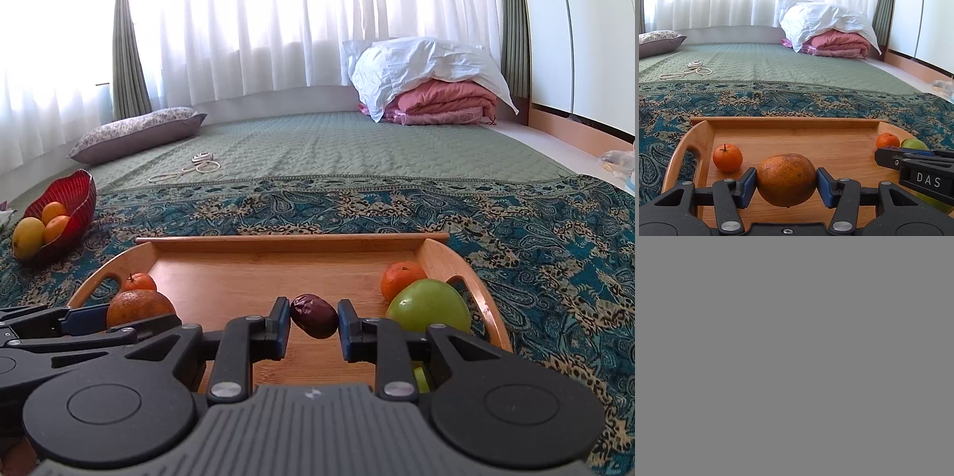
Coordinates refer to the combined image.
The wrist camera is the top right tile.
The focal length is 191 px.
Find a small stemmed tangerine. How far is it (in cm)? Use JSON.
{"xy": [727, 157], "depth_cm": 20.5}
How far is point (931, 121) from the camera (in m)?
0.461
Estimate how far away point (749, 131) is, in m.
0.297
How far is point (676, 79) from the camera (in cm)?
53.0
